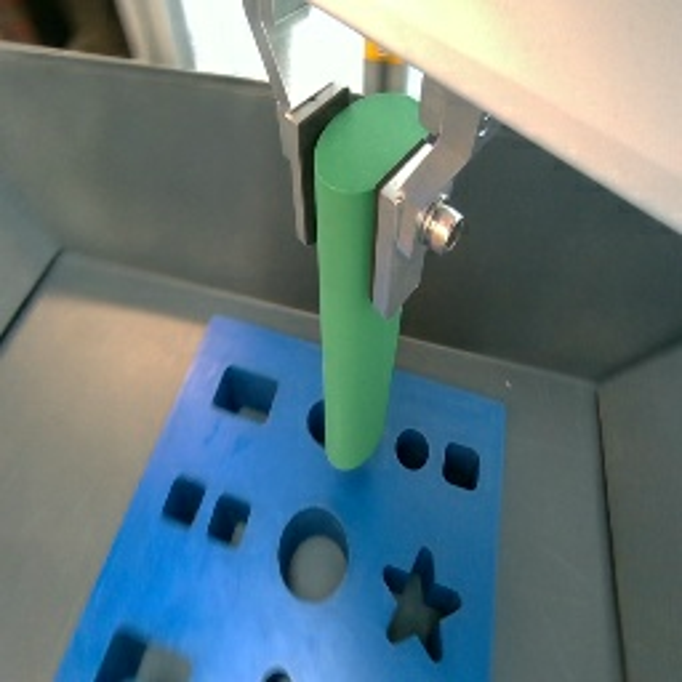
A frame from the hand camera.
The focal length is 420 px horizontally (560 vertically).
<question>Measure the straight-line distance from the surface at x=462, y=313 to the surface at x=630, y=507.
[A] 16 centimetres
[B] 23 centimetres</question>
<answer>A</answer>
<question>Measure the straight-line distance from the surface at x=89, y=403 to the surface at x=614, y=395.
[A] 45 centimetres
[B] 23 centimetres</question>
<answer>A</answer>
<question>Measure the straight-line distance from the surface at x=174, y=289 to the surface at x=17, y=590.
[A] 5 centimetres
[B] 22 centimetres
[C] 11 centimetres
[D] 2 centimetres</question>
<answer>B</answer>
